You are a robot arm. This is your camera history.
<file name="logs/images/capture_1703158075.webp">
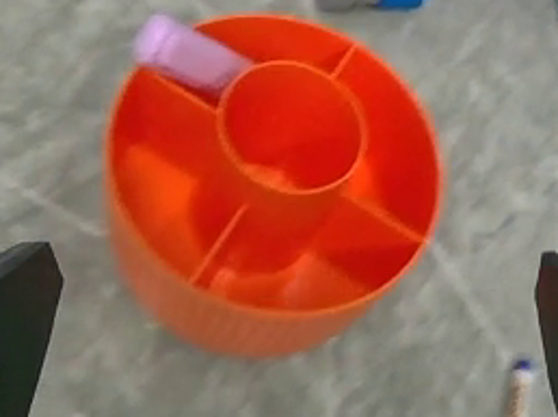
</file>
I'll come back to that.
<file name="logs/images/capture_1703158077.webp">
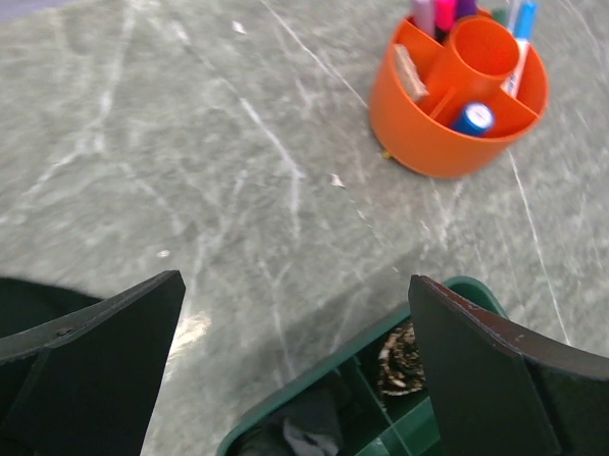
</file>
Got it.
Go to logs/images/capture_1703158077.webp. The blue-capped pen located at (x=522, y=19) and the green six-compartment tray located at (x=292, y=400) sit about 14.8in from each other.
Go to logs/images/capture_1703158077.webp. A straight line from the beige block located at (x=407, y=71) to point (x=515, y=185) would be 7.3in long.
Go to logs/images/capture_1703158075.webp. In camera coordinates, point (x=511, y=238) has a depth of 19.6in.
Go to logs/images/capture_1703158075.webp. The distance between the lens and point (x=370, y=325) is 17.9in.
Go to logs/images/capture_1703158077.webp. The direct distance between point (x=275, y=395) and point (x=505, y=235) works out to 11.3in.
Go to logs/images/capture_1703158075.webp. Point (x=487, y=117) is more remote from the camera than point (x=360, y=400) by 3.5in.
